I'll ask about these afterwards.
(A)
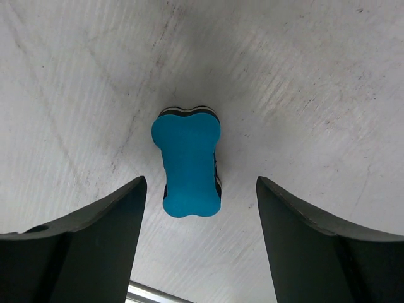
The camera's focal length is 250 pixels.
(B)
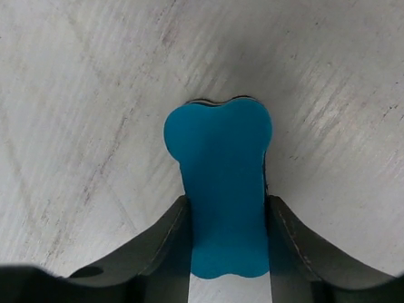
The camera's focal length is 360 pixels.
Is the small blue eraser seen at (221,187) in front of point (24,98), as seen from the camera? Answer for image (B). Yes
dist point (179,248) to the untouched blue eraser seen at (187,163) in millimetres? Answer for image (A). ~91mm
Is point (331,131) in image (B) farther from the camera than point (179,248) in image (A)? No
